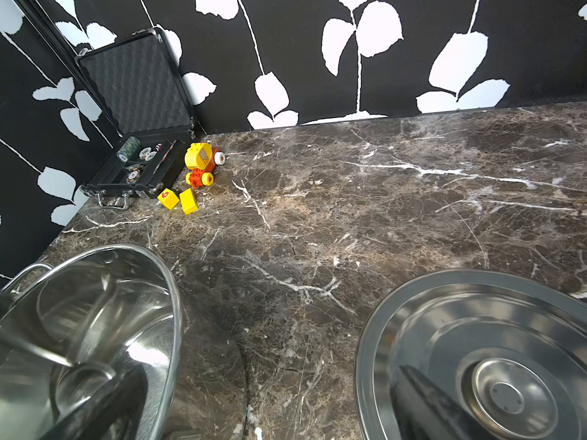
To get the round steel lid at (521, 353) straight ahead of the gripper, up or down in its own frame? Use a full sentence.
To aim directly at the round steel lid at (521, 353), the end effector must shift, in its own frame, down.
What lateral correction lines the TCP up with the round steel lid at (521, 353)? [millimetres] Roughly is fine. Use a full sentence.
With respect to the gripper tips, the lateral displacement of the round steel lid at (521, 353) is 245 millimeters to the right.
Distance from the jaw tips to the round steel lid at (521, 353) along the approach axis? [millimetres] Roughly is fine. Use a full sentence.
Along the tool axis, the round steel lid at (521, 353) sits beyond the tool tip by 108 millimeters.
